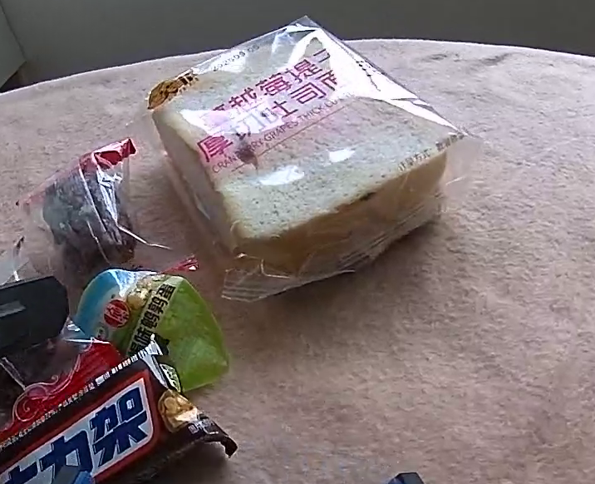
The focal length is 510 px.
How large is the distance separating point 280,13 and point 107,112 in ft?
1.687

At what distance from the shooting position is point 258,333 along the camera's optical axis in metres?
0.158

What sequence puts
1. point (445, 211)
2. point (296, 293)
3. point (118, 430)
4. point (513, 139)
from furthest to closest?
1. point (513, 139)
2. point (445, 211)
3. point (296, 293)
4. point (118, 430)

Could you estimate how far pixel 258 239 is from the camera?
15.2 centimetres

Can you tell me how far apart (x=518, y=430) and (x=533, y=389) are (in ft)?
0.047

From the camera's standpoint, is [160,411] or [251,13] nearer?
[160,411]

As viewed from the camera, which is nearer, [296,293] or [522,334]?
[522,334]

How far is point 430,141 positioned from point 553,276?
6.2cm

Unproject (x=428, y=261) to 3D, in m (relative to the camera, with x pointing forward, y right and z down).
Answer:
(0.174, 0.045, 0.006)

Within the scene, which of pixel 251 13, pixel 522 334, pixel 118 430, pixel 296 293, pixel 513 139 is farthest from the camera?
pixel 251 13

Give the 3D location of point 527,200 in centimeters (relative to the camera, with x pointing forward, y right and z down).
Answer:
(19.2, 9.2, -2.0)

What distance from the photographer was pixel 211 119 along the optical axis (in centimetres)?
19.0

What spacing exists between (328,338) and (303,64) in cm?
11.0

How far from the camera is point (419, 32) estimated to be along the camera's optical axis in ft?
2.326

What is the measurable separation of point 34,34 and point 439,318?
2.799 ft

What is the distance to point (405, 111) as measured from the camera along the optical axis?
171mm

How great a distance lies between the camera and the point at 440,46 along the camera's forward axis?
292mm

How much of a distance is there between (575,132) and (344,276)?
0.495 ft

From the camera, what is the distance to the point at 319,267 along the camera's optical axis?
6.23 inches

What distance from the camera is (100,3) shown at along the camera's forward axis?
71.1cm

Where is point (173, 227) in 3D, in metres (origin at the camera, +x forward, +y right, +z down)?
(0.201, -0.049, -0.007)

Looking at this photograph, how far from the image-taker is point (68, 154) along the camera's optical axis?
10.08 inches

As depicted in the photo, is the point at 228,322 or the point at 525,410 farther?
the point at 228,322
